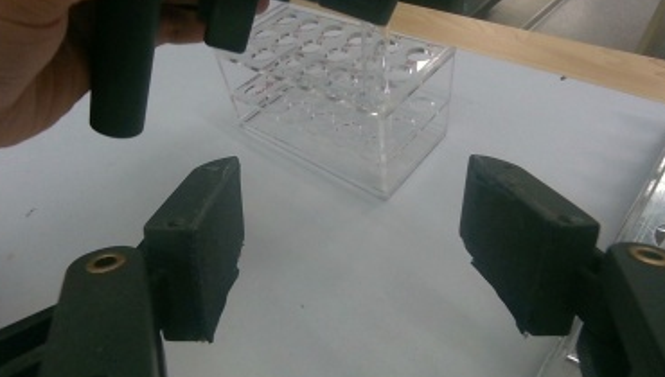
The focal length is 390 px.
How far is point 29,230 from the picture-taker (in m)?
0.282

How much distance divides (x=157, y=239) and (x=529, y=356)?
188mm

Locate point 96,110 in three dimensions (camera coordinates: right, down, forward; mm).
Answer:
(-109, -36, 177)

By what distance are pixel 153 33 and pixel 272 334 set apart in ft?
0.526

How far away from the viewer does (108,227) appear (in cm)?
27.6

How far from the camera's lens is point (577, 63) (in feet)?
1.234

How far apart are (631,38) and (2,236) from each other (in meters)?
2.070

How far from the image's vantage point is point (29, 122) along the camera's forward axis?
151 millimetres

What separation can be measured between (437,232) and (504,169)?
155 millimetres

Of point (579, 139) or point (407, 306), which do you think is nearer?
point (407, 306)

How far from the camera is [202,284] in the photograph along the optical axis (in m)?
0.072

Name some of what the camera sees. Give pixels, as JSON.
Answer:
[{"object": "acrylic rack", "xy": [349, 108]}]

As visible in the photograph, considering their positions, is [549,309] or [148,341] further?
[549,309]

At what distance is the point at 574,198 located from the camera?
24.8cm

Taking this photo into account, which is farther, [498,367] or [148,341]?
[498,367]

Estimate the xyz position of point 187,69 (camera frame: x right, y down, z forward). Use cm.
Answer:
(-15.7, -12.9, 41.8)

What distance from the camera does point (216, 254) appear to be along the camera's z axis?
0.079m

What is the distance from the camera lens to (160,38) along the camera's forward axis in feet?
0.615
